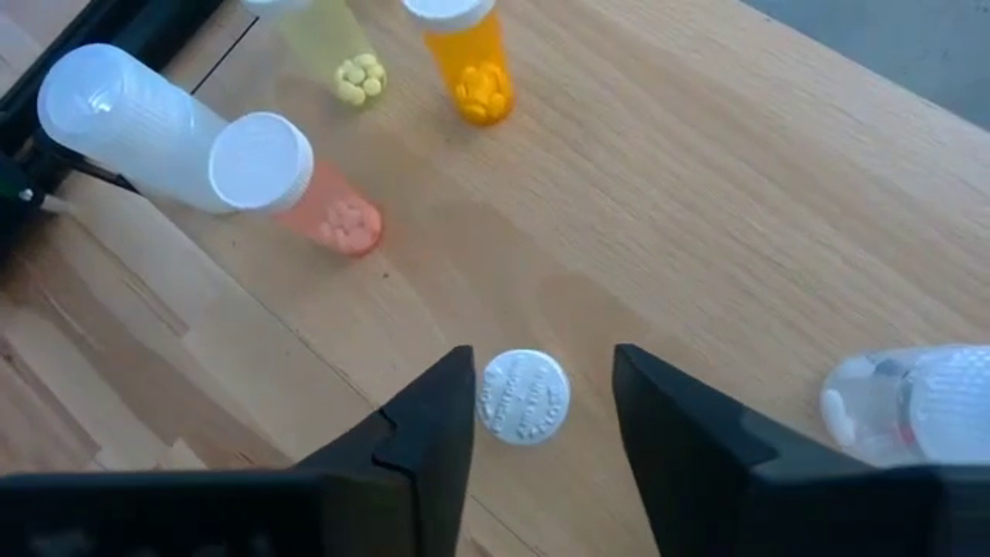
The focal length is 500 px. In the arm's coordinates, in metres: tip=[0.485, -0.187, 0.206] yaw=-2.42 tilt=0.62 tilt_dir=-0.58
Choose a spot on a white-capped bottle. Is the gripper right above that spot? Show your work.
White-capped bottle: pixel (523, 396)
Spot straight below the gripper: (553, 364)
Offset right in the image ≈ -0.005 m
Offset up in the image ≈ -0.007 m
Image right, in the arm's axes = (cos(yaw), sin(yaw)) = (cos(-2.42), sin(-2.42)) = (-0.751, -0.661)
Image up, in the arm's axes = (-sin(yaw), cos(yaw)) = (0.661, -0.751)
Move = offset right * image right + offset up * image up = -0.005 * (-0.751, -0.661) + (-0.007) * (0.661, -0.751) = (-0.001, 0.009) m
Target = tip + move = (0.485, -0.187) + (-0.001, 0.009) = (0.484, -0.178) m
Length of the move = sqrt((-0.001)^2 + 0.009^2) = 0.009 m
Lined up (within 0.02 m)? 0.009 < 0.02, so yes
